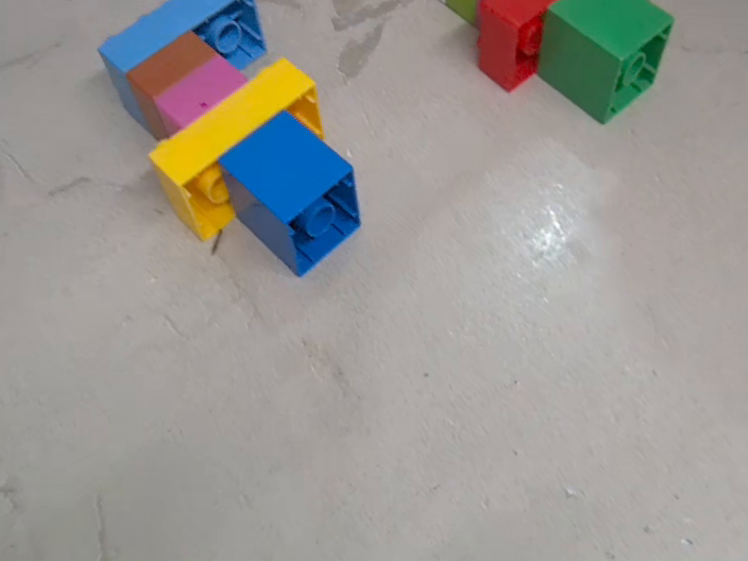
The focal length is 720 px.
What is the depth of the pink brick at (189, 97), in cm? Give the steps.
Physical size ≈ 3.1 cm
Opposite edges: (162, 118), (232, 66)
Size in the image = √((232 − 162)² + (118 − 66)²) = 87 px
Distance from the camera = focal length × physical size ÷ size in the image = 720 × 3.1 ÷ 87 = 25.7 cm
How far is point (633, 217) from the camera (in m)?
0.265
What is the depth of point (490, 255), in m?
0.259
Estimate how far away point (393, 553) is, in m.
0.214
